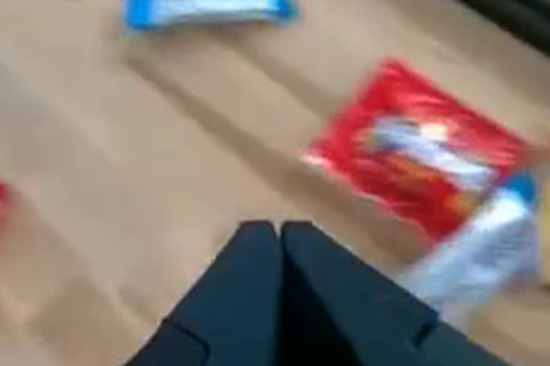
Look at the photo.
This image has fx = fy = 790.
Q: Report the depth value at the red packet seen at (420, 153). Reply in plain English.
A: The z-distance from the camera to the red packet seen at (420, 153) is 0.378 meters.
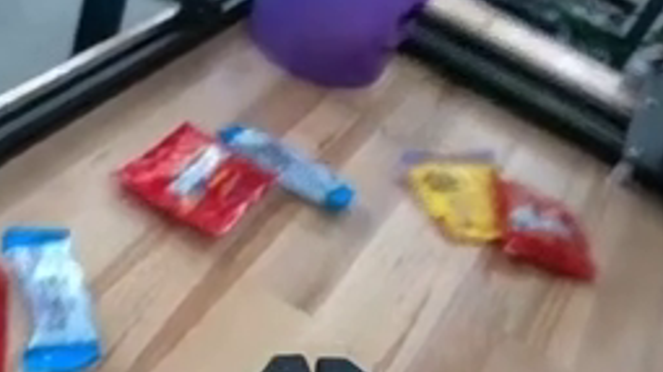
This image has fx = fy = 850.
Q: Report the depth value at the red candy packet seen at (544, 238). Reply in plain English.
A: The z-distance from the camera to the red candy packet seen at (544, 238) is 0.542 meters.
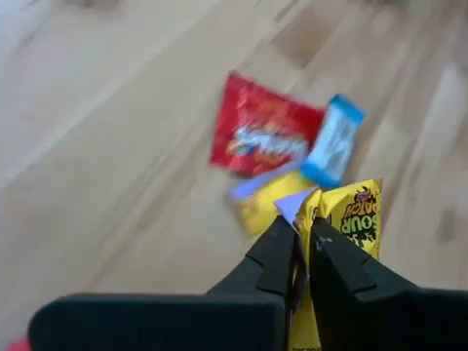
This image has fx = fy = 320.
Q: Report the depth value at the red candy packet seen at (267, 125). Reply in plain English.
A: The z-distance from the camera to the red candy packet seen at (267, 125) is 0.234 meters.
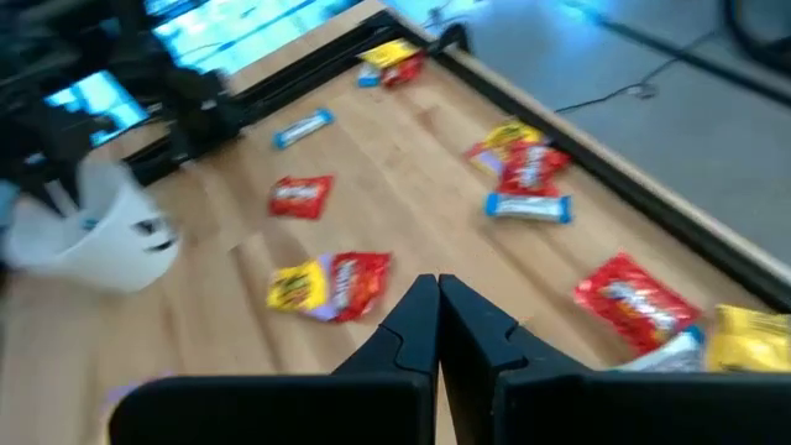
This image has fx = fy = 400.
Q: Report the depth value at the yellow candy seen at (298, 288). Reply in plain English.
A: The z-distance from the camera to the yellow candy seen at (298, 288) is 0.451 meters.
